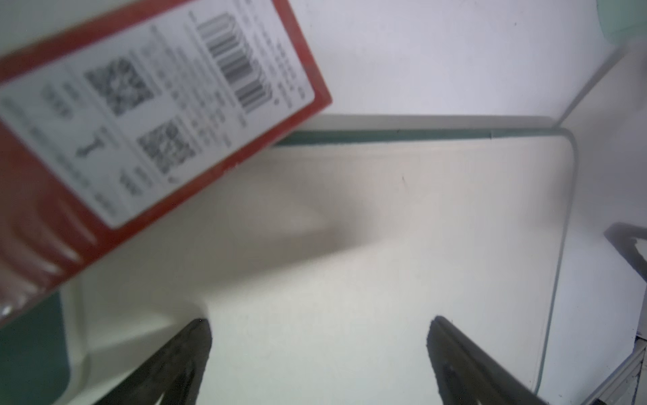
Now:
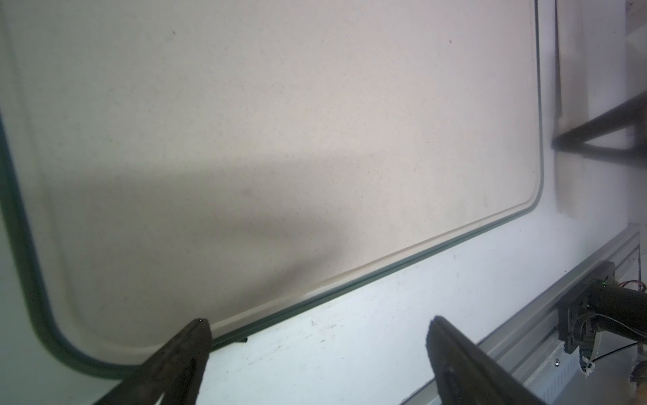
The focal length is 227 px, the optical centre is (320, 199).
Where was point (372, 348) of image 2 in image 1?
out of view
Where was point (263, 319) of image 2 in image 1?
out of view
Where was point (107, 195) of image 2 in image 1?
out of view
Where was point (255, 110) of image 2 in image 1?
out of view
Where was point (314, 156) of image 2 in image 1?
out of view
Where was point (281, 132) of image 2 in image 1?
out of view
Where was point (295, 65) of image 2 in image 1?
out of view
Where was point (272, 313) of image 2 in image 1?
out of view
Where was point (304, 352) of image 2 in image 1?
out of view
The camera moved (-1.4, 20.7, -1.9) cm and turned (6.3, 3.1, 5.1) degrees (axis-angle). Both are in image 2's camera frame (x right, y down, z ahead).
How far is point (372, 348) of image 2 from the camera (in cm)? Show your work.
Match in image 1: out of view, so can't triangulate
Depth by eye ≈ 16.1 cm
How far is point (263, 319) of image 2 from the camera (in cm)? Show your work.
Match in image 1: out of view, so can't triangulate
Depth by eye ≈ 12.4 cm
